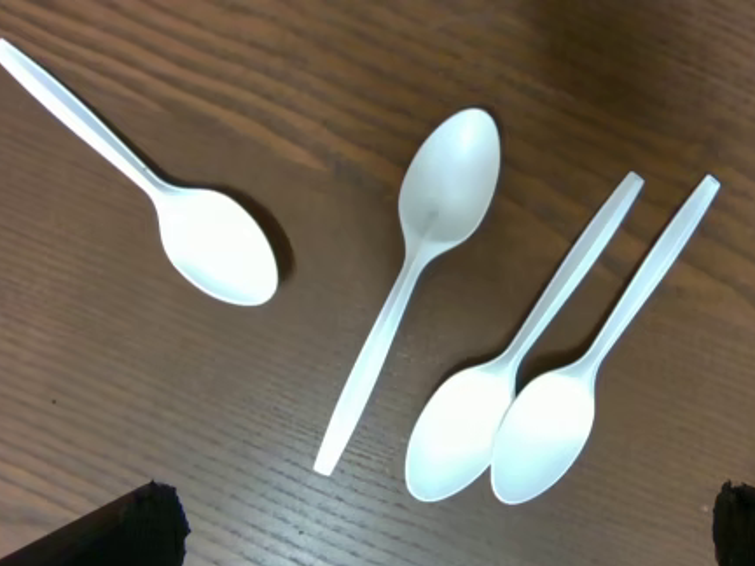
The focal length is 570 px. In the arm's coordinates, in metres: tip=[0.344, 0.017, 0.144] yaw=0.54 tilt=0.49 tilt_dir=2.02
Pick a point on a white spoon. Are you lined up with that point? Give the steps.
White spoon: pixel (549, 418)
Spot straight below the gripper: (424, 407)
Error right in the picture ≈ 0.053 m
Error up in the picture ≈ -0.005 m
Picture right, in the arm's axes = (cos(yaw), sin(yaw)) = (cos(0.54), sin(0.54)) = (0.858, 0.514)
Picture up, in the arm's axes = (-sin(yaw), cos(yaw)) = (-0.514, 0.858)
Move = error right × picture right + error up × picture up = 0.053 × (0.858, 0.514) + (-0.005) × (-0.514, 0.858) = (0.048, 0.023) m
New position = tip + move = (0.344, 0.017) + (0.048, 0.023) = (0.392, 0.040) m
Length of the move = √(0.048² + 0.023²) = 0.053 m
Lined up (within 0.02 m)? 0.053 ≥ 0.02, so no
